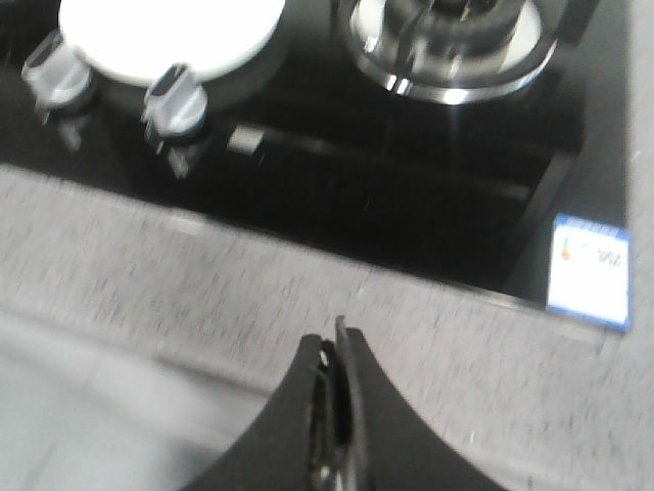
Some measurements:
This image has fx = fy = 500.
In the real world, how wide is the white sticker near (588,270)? 0.046 meters.
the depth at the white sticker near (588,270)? 0.305 meters.
